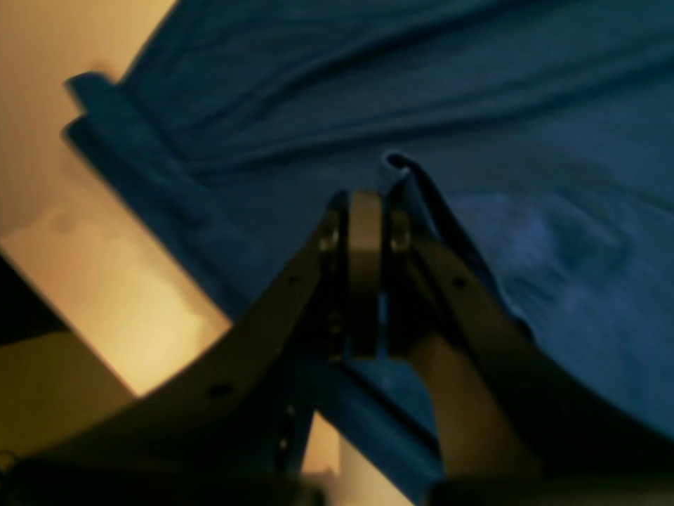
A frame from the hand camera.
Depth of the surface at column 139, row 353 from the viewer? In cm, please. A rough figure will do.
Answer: Roughly 29 centimetres from the viewpoint.
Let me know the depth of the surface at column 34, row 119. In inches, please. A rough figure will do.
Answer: Roughly 14 inches from the viewpoint.
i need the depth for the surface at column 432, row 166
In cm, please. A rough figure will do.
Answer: It's roughly 21 centimetres from the lens.
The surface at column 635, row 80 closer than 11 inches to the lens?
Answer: Yes.
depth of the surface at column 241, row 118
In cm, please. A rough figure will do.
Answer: Around 26 centimetres.
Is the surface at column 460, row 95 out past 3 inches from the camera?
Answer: Yes.
